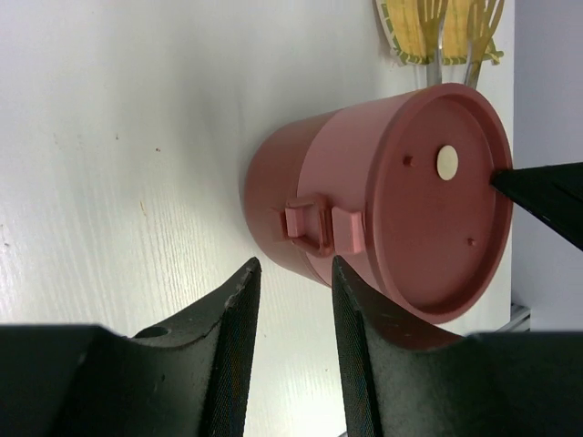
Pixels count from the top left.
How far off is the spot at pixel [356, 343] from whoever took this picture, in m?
0.08
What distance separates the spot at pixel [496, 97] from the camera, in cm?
53
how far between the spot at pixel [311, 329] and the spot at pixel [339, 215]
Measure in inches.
9
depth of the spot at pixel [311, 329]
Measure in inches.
15
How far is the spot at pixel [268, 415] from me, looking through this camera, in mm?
356
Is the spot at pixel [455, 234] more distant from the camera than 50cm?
Nope
